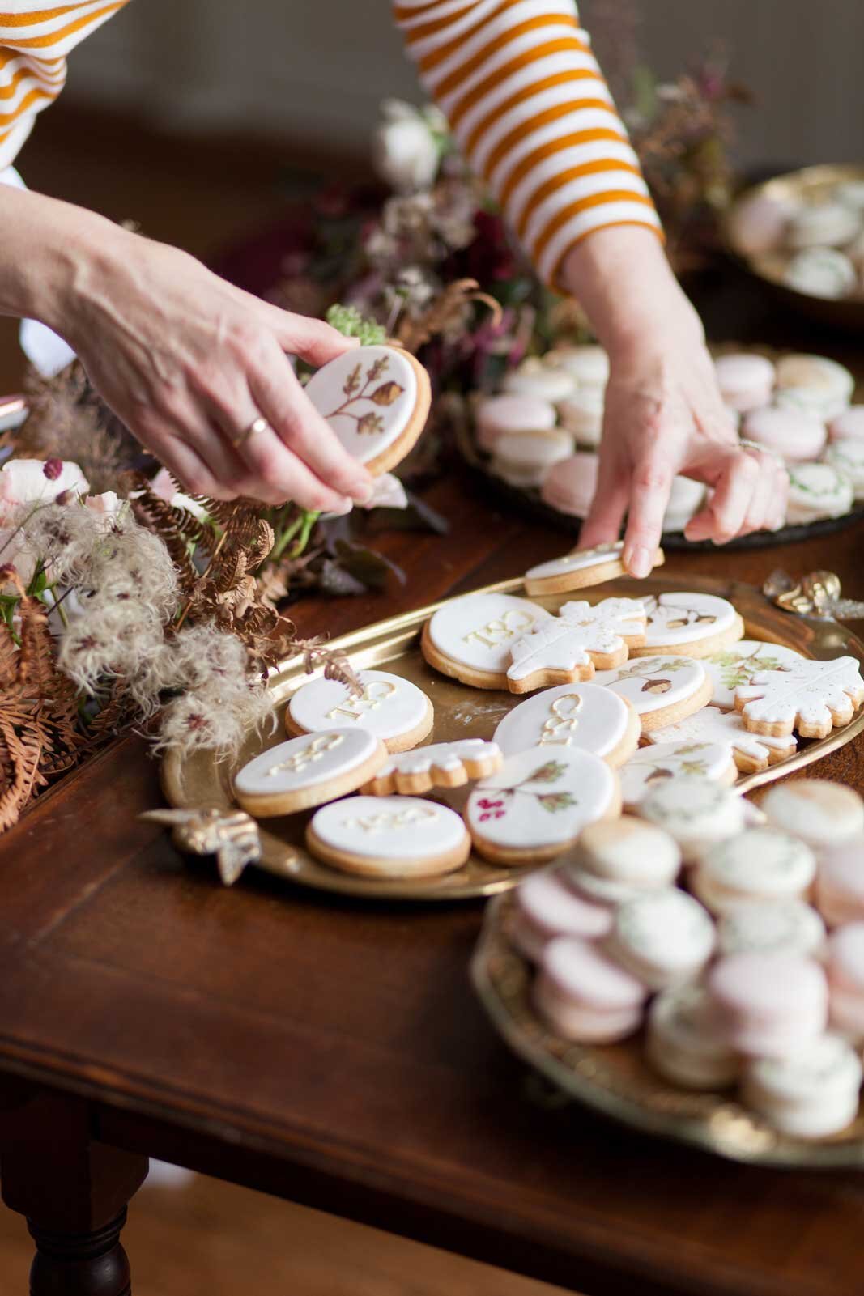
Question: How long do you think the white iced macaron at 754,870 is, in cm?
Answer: 4.5 cm

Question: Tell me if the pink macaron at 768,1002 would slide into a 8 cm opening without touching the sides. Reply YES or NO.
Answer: YES

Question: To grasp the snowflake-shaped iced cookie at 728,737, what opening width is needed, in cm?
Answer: 6.2 cm

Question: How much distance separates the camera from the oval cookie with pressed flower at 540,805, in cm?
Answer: 83.6 cm

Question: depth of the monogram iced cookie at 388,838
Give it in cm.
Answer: 83.2 cm

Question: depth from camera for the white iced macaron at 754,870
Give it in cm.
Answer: 74.0 cm

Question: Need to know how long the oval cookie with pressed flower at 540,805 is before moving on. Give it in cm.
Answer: 6.2 cm

